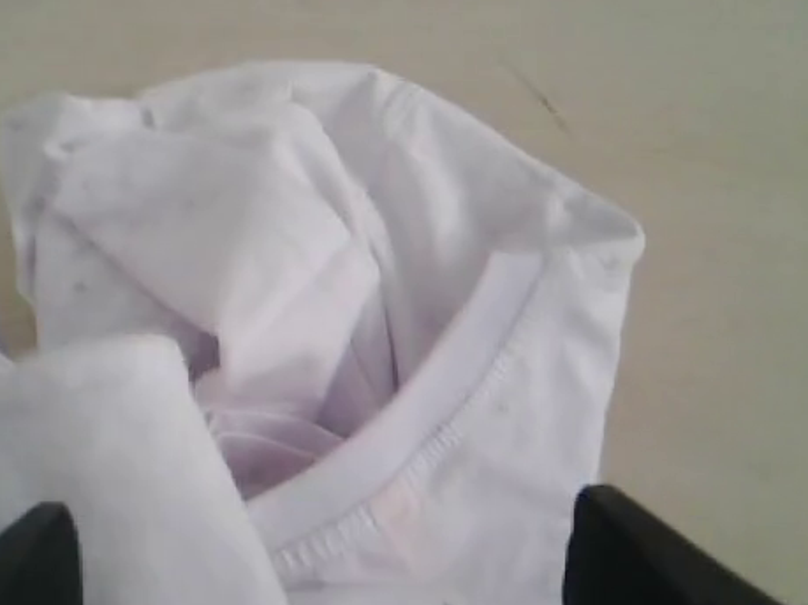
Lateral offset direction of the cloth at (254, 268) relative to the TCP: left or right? left
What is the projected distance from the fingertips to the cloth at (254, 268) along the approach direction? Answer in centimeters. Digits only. 14.1
